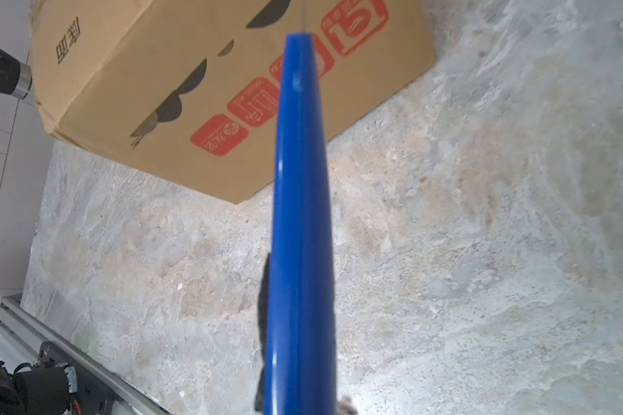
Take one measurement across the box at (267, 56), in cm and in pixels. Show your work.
True size ~ 28.3 cm
Endpoints: (29, 56), (435, 56)
Apparent size = 435 - 29 = 406 px
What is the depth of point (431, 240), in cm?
25.9
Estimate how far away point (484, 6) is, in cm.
25.9
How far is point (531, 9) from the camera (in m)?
0.241
